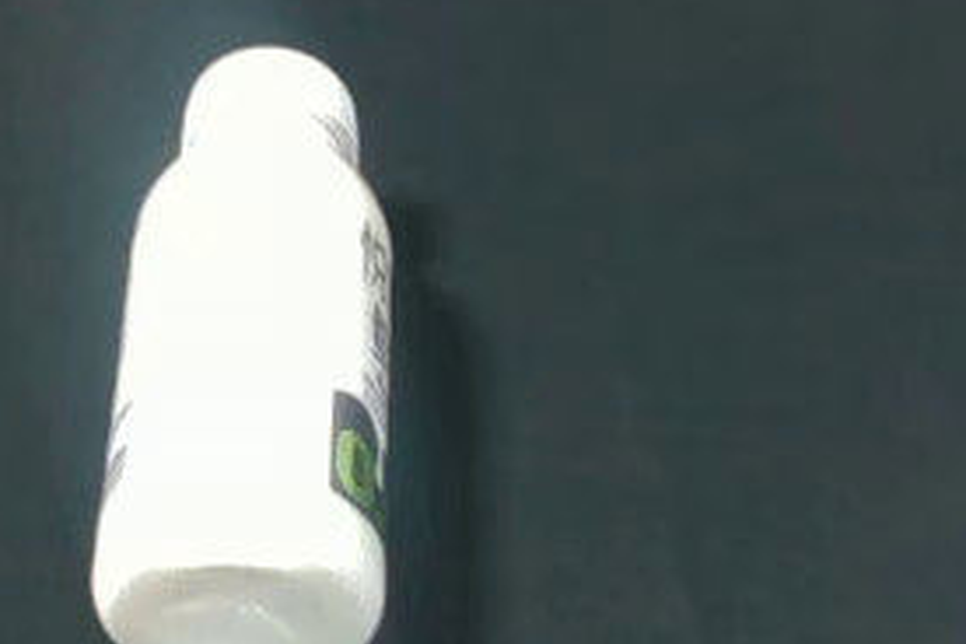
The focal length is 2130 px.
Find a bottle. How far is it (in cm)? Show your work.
Location: (250, 425)
Edge pixels: (120, 364), (389, 368)
Span in pixels = sqrt((389 - 120)**2 + (368 - 364)**2) = 269 px
Real span ~ 5.6 cm
Distance from the camera = focal length * real span / span in pixels = 2130 * 5.6 / 269 = 44.3 cm
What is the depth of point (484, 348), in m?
0.513
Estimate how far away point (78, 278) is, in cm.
52.7
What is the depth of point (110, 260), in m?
0.531
